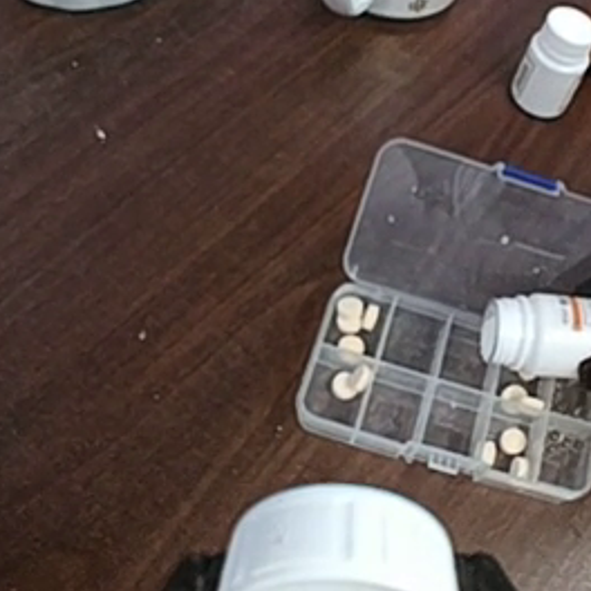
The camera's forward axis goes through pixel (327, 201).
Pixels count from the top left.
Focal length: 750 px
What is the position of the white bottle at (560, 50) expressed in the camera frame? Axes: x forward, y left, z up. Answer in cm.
(37.4, -12.0, 7.9)
